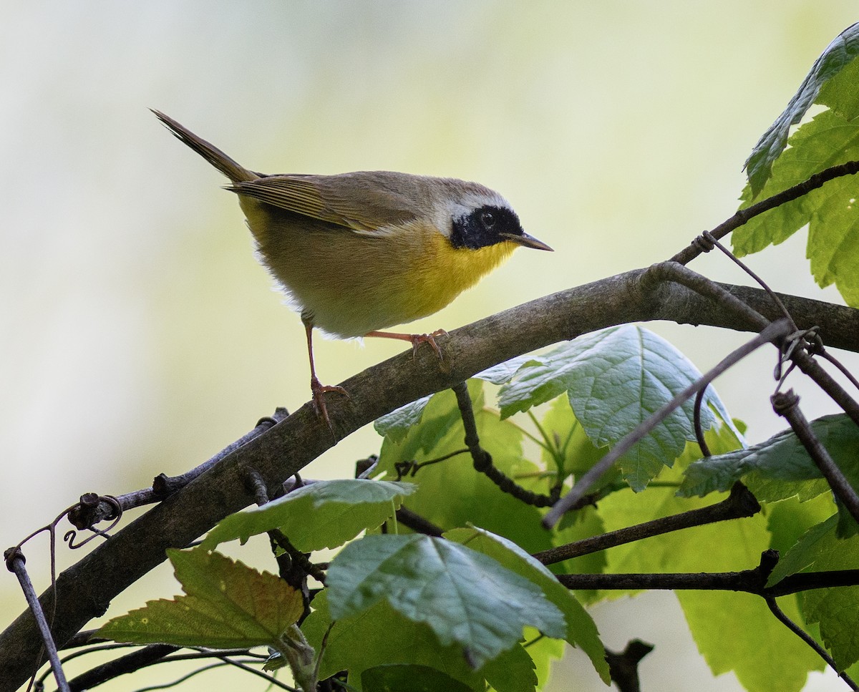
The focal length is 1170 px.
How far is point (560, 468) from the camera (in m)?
0.455
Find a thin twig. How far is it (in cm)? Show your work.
Pixel: (658, 417)
Edges: (542, 517), (785, 319)
Size in the image = √((785 − 542)² + (517 − 319)²) = 313 px
Real size ≈ 7.9 cm
Distance = focal length × real size / size in the image = 1170 × 7.9 / 313 = 29.5 cm
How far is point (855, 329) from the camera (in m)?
0.366
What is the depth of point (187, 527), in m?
0.391
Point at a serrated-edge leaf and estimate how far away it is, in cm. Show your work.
Pixel: (442, 592)
Edges: (331, 562), (565, 624)
Size in the image = √((565 − 331)² + (624 − 562)²) = 242 px
Real size ≈ 6.3 cm
Distance = focal length × real size / size in the image = 1170 × 6.3 / 242 = 30.5 cm
